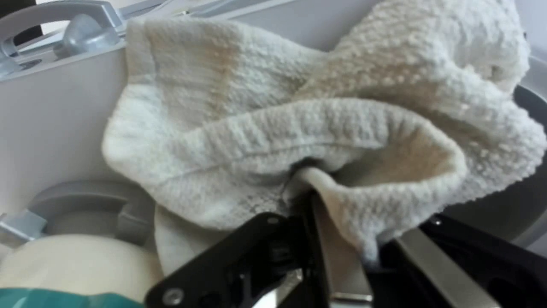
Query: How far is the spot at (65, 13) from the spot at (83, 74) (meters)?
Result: Looks like 0.127 m.
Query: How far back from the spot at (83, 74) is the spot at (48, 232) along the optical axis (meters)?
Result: Around 0.046 m, I think.
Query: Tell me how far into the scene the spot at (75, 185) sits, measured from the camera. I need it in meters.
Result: It's roughly 0.180 m from the lens.
